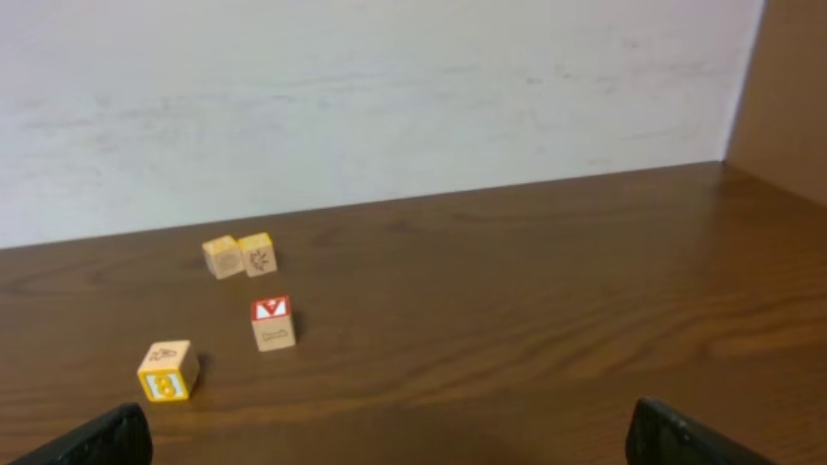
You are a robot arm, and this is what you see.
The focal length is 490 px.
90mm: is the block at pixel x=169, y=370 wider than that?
no
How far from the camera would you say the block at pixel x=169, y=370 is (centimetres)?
The camera is 33.2cm from the block at pixel x=169, y=370.
